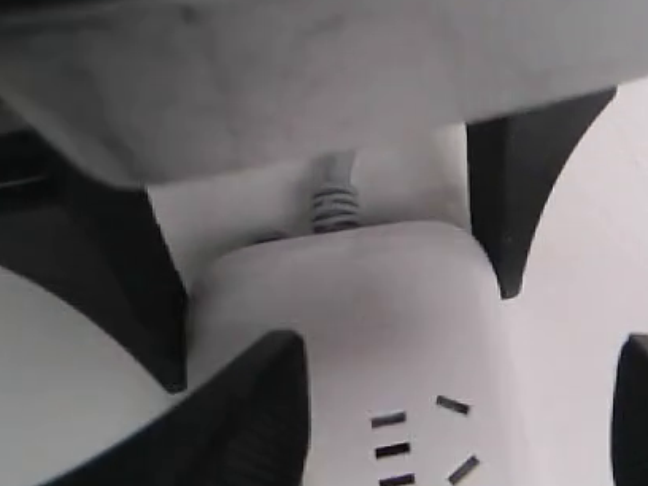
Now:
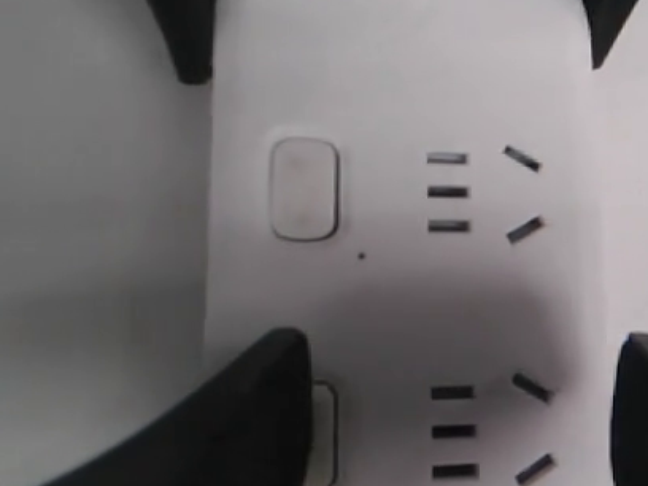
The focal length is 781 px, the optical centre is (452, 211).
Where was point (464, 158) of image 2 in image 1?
[403, 415]
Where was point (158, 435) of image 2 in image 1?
on the gripper
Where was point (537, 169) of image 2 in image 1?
[467, 411]
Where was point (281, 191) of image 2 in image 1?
hidden
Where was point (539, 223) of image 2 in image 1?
[475, 458]
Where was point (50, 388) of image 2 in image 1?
out of view
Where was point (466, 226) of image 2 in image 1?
[413, 474]
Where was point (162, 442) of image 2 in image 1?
on the gripper
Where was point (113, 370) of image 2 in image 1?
out of view
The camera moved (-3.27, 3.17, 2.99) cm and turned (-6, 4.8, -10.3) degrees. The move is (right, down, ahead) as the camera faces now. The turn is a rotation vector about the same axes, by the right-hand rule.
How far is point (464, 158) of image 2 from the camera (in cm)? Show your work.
Same point in image 1: (403, 415)
Lens distortion: small
Without the rotation = (403, 415) rotated by (6, -4.8, 10.3) degrees = (311, 314)
Parallax in y = 314 - 158 = 156 px
Pixels from centre = 314 - 211 = 103 px
Depth = (focal length * move down - pixels from centre * move ahead) / parallax = (781 * 3.17 - 103 * 2.99) / 156 = (2475.77 - 307.97) / 156 = 2167.8 / 156 = 13.9 cm
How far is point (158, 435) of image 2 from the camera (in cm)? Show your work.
Same point in image 1: it moves with the camera, so can't triangulate
Depth by eye: about 8.3 cm
